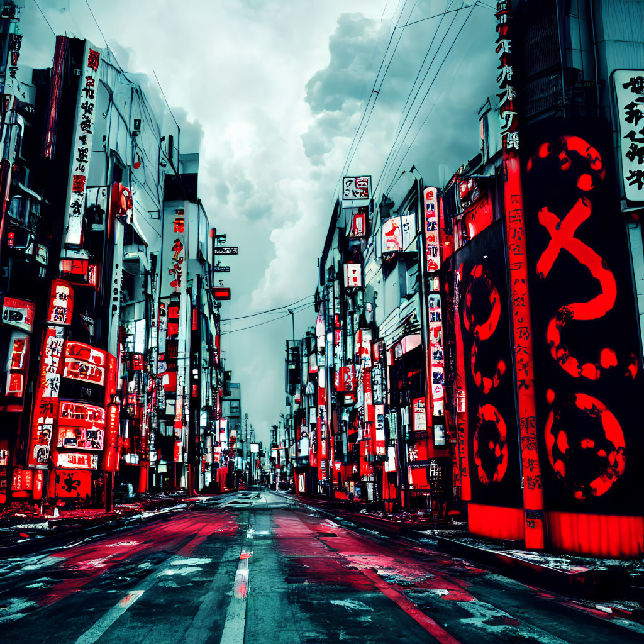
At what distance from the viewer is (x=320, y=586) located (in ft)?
28.8

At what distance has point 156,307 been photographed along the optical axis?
54.1 meters

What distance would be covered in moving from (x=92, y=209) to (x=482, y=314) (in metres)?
30.6

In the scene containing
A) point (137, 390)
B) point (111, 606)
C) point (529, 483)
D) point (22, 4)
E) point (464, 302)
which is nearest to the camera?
point (111, 606)

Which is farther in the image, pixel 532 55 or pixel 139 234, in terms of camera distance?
pixel 139 234

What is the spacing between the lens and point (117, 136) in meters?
44.9

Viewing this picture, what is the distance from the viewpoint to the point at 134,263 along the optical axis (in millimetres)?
49562

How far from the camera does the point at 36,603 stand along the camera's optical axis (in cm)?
769

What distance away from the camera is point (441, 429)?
92.0 ft

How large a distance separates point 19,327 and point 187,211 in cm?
4837

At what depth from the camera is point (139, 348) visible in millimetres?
47406

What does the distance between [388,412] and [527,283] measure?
2600 cm

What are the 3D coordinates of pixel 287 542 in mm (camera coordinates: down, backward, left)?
(5857, -15766, 927)

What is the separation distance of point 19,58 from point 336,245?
44219 millimetres

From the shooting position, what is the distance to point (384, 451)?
125 feet

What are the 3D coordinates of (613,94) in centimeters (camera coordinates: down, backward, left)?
(-507, -1323, -650)

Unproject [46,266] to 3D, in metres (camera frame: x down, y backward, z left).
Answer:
(-3.11, -33.19, 15.39)

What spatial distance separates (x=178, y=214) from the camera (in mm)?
74562

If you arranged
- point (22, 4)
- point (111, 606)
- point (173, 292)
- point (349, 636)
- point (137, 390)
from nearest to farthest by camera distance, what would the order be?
point (349, 636)
point (111, 606)
point (22, 4)
point (137, 390)
point (173, 292)

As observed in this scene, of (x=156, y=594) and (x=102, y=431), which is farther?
(x=102, y=431)

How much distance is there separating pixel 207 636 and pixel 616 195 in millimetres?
12103

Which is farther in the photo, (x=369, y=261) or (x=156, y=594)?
(x=369, y=261)

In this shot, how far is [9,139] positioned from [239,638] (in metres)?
29.5
